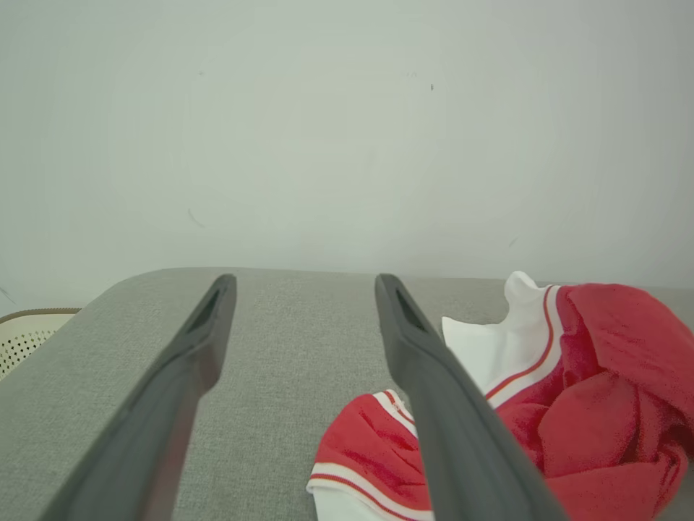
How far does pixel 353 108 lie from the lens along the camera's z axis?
54.1 centimetres

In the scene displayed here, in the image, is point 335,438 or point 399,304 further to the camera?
point 335,438

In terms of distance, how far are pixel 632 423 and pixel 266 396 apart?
0.748 feet

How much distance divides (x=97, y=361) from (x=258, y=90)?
433 millimetres

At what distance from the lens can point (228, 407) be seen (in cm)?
25.2

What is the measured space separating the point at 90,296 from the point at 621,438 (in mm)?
808

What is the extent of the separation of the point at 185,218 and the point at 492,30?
0.56m

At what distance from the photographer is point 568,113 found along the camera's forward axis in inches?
21.89

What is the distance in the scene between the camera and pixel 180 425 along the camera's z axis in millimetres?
67

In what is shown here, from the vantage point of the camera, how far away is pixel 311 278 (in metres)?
0.45

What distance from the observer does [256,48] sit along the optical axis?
0.50m

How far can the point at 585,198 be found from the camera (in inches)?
24.03

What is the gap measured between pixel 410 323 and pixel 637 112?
2.200 ft

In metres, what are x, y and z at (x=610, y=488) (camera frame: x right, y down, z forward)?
(0.131, 0.113, 0.188)

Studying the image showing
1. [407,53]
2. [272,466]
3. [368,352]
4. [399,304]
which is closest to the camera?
[399,304]

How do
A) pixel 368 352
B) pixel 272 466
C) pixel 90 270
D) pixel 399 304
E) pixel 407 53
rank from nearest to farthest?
pixel 399 304 → pixel 272 466 → pixel 368 352 → pixel 407 53 → pixel 90 270

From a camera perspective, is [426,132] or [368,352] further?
[426,132]

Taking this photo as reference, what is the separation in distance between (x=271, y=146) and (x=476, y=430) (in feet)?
1.82

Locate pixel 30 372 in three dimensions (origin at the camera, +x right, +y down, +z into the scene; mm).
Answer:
(-284, 102, 279)

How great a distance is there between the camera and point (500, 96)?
0.54 metres

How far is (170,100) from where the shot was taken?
52.1 centimetres

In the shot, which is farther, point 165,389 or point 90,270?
point 90,270

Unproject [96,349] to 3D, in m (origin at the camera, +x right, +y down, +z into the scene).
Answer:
(-0.239, 0.086, 0.308)
